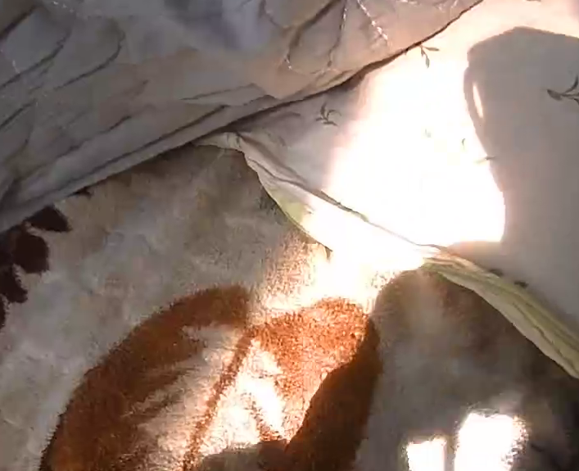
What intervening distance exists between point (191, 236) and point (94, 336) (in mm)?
58

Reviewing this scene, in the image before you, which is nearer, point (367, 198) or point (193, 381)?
point (193, 381)

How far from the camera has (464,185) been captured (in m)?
0.18

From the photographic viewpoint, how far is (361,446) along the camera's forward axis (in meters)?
0.15

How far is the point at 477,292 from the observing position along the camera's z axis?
0.16 meters

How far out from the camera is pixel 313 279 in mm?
191

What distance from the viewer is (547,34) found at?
0.15 meters

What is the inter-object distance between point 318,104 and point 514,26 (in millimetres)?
94

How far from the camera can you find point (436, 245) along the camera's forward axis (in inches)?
7.13

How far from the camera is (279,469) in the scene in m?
0.15

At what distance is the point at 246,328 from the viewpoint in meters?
0.18

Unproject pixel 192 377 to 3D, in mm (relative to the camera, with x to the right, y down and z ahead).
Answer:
(-35, 50, 173)

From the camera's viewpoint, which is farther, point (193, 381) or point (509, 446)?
point (193, 381)

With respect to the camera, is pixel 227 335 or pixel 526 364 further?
pixel 227 335

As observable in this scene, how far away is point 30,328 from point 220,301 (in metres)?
0.09

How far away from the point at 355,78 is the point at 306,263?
0.08 m

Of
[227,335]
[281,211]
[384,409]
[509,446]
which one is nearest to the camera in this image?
[509,446]

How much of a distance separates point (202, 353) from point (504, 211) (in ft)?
0.39

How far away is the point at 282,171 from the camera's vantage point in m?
0.22

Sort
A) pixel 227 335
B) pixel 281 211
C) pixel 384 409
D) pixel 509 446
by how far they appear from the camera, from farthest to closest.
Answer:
pixel 281 211 > pixel 227 335 > pixel 384 409 > pixel 509 446

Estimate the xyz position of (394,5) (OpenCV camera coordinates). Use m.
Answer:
(0.038, -0.086, 0.168)

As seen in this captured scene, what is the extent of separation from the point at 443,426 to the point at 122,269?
5.57 inches

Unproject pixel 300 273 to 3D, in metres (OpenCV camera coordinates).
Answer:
(0.004, 0.015, 0.194)
